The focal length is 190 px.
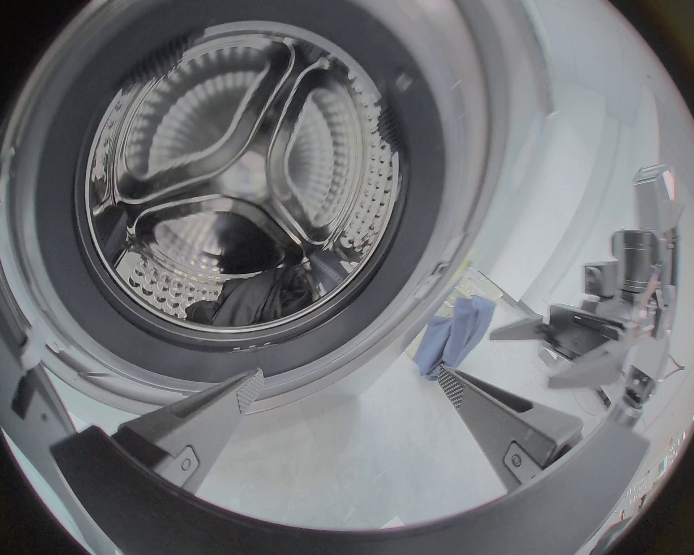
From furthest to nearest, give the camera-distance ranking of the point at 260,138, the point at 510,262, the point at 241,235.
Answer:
1. the point at 510,262
2. the point at 241,235
3. the point at 260,138

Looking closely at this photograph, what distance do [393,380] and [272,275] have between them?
0.539m

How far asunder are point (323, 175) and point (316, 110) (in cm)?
13.3

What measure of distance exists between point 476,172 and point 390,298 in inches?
6.42

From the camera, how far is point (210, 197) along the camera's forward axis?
0.907ft

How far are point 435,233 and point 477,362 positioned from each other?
3.288ft

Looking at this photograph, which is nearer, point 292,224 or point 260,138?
point 260,138

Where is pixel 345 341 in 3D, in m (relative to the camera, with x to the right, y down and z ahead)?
(-0.002, 0.079, 0.221)

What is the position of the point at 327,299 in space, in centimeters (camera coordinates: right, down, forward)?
(-2.9, 3.3, 27.0)

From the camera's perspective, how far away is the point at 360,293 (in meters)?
0.251

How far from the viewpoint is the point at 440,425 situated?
485 millimetres

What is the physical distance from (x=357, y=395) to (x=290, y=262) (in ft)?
1.380

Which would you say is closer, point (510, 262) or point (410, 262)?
point (410, 262)

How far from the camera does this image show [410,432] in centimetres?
44.8

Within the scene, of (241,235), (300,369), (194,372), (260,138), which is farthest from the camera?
(241,235)

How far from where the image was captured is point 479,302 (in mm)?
470

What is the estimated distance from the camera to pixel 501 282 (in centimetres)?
163.6

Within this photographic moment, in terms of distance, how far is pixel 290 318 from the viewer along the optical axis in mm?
255

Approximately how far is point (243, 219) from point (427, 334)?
63.7 cm

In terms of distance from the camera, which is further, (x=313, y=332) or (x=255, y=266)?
(x=255, y=266)

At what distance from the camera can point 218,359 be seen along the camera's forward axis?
0.175 m

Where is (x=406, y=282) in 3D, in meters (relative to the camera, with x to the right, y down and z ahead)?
(0.065, 0.006, 0.202)

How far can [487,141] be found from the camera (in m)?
0.123
